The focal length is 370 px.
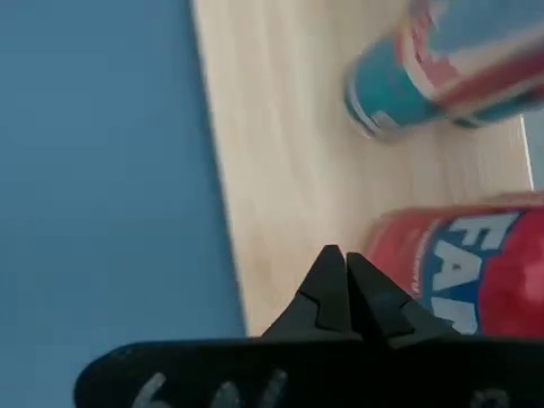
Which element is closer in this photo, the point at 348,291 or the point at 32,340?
the point at 348,291

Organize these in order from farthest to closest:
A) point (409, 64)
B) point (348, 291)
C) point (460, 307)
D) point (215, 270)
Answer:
1. point (215, 270)
2. point (409, 64)
3. point (460, 307)
4. point (348, 291)

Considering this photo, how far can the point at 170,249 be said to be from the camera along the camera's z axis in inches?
8.90

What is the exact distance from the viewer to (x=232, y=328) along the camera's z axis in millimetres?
230

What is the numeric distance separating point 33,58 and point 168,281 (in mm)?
145

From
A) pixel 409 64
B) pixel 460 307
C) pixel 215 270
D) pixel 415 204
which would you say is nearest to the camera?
pixel 460 307

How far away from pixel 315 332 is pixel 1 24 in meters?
0.249

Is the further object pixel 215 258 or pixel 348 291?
pixel 215 258

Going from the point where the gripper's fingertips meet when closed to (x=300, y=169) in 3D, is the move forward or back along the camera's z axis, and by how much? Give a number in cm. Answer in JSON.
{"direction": "forward", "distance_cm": 8.6}

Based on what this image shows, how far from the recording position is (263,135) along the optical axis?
0.191 meters

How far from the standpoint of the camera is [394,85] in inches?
6.11

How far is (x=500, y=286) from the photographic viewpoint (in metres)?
0.106

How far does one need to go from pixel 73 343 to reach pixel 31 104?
0.440ft

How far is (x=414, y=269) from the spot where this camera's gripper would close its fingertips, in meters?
0.053

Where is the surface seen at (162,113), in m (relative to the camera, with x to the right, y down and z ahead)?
(-0.065, -0.054, 0.228)

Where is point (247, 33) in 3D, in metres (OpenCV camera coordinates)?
(-0.012, -0.089, 0.194)

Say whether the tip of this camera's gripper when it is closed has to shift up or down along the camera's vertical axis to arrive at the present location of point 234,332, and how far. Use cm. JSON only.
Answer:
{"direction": "down", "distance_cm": 6.0}

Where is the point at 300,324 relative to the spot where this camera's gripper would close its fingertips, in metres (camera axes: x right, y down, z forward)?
(-0.018, 0.002, -0.044)

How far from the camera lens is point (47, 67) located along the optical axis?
21.9cm

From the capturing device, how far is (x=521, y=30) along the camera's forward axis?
0.100 m

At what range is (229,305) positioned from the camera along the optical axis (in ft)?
0.755

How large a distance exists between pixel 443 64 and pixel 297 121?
8.3 centimetres

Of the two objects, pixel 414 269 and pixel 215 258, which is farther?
pixel 215 258

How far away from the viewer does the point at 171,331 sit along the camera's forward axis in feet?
0.736

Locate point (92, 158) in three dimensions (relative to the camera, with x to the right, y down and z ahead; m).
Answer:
(-0.101, -0.026, 0.221)

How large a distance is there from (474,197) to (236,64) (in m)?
0.157

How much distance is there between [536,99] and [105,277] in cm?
24.8
